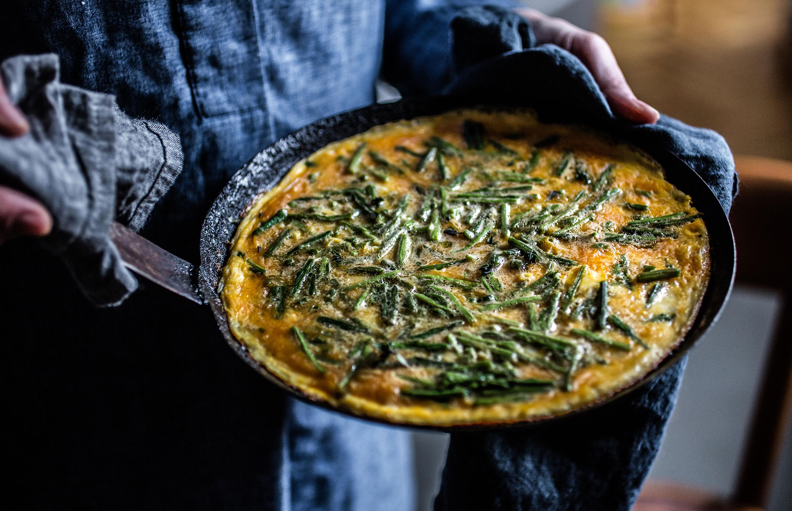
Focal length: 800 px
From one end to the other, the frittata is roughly 252 mm.
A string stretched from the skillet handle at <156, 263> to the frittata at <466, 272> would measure 154 mm.
